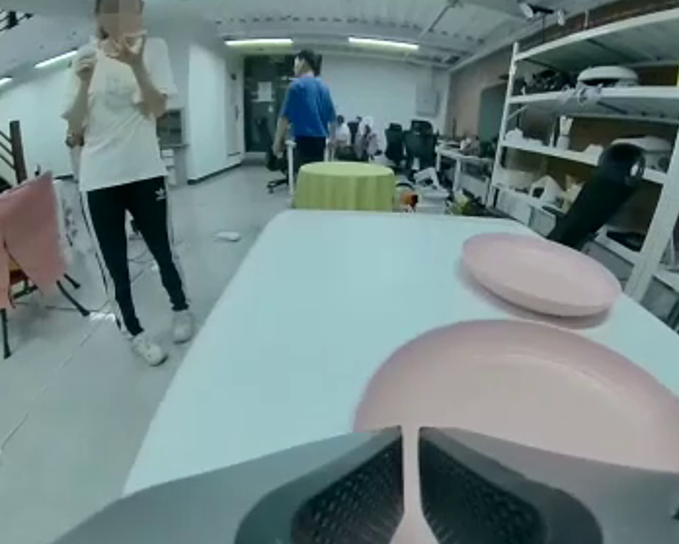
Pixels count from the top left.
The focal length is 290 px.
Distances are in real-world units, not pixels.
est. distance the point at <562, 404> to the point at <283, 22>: 665 centimetres
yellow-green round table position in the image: <346, 184>
